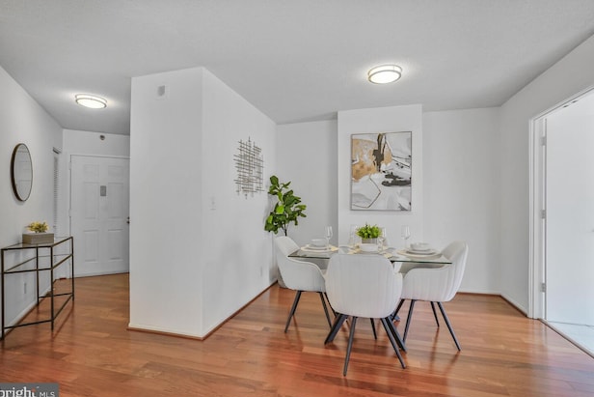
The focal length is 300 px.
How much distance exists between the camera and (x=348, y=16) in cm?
204

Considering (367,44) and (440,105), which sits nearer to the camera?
(367,44)

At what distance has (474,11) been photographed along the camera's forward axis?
197 cm

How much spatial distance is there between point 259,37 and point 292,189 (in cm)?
276

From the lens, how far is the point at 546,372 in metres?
2.16

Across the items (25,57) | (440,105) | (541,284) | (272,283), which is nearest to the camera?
(25,57)

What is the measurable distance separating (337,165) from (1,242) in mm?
3805

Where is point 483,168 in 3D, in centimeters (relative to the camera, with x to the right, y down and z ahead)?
(251, -40, 403)

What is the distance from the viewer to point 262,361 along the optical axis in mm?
2350

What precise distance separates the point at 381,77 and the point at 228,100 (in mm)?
1612

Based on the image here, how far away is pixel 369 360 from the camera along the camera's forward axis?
2.35 metres

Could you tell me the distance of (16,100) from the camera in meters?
3.18

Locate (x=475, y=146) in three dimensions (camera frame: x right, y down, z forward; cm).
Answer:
(242, -70, 405)

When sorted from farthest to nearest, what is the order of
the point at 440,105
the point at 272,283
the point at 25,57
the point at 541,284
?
1. the point at 272,283
2. the point at 440,105
3. the point at 541,284
4. the point at 25,57

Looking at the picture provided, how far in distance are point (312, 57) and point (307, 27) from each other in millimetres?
463

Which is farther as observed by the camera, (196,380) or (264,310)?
(264,310)

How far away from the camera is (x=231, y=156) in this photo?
11.1 ft

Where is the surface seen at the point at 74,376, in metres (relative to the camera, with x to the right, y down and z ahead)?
(-1.59, 1.27, 2.19)

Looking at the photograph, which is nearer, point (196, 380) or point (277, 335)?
point (196, 380)

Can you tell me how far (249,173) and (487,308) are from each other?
3.27 meters

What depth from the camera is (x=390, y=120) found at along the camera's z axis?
4.00 metres

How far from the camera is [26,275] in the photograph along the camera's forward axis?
344 centimetres

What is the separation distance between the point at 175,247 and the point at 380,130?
9.45ft
